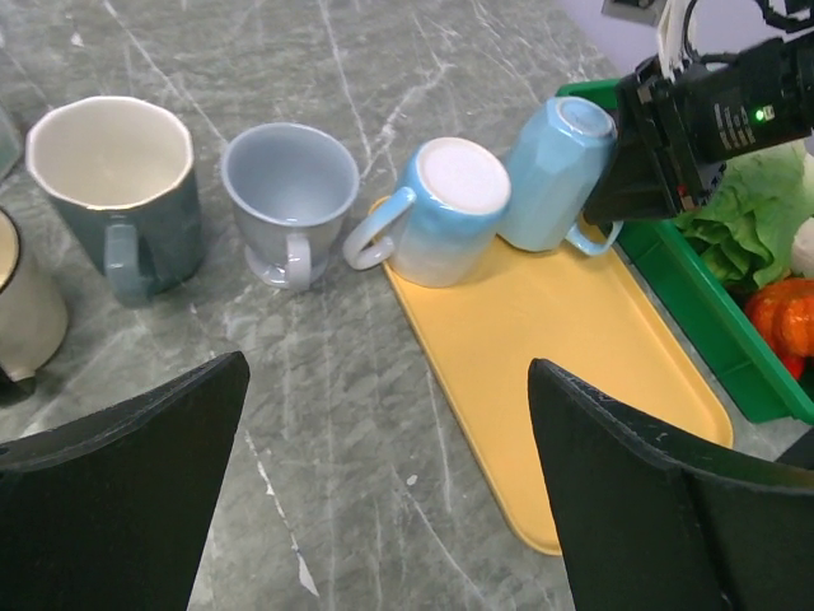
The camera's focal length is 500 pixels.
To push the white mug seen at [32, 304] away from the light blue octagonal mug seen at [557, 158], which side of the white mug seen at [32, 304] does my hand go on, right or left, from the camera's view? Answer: right
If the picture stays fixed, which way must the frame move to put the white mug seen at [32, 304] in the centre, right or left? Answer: left
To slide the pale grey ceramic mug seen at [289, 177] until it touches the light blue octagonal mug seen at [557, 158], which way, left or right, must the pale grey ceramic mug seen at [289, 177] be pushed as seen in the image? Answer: right
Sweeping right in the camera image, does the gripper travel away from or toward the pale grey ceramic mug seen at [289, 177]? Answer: away from
